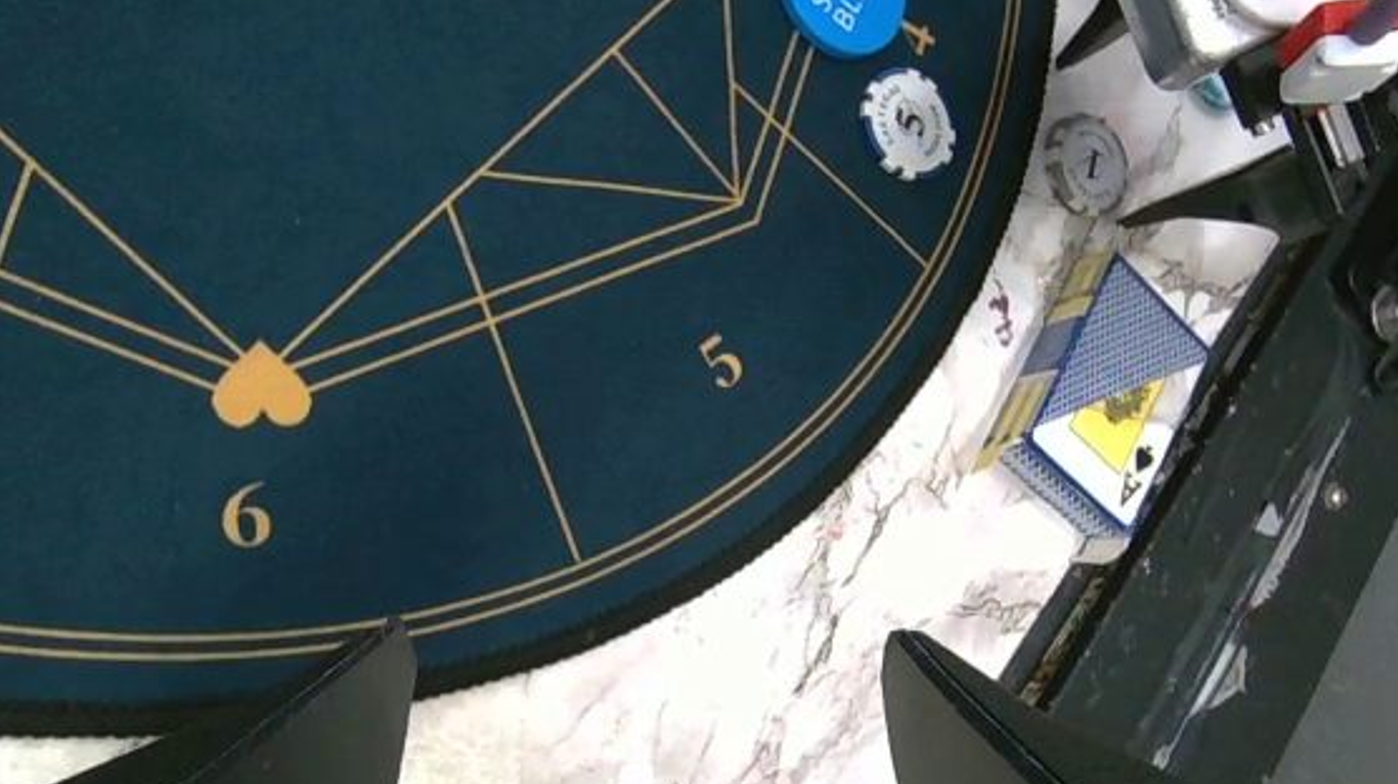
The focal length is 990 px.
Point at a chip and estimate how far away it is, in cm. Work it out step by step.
Location: (908, 126)
Edges: (883, 74), (933, 175)
Size in the image = sqrt((933 - 883)^2 + (175 - 74)^2) = 113 px
Physical size ≈ 3.9 cm
Depth = focal length * physical size / size in the image = 990 * 3.9 / 113 = 34.2 cm
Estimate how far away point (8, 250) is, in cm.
23.3
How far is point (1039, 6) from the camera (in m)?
0.38
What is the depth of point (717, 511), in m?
0.32
